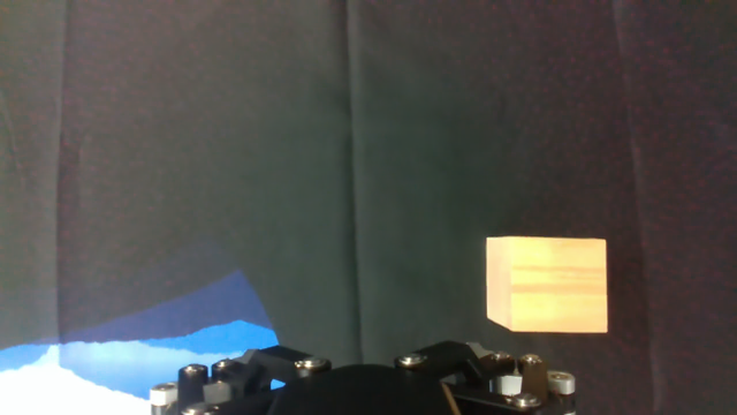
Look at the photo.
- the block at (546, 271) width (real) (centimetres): 8
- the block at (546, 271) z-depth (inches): 13
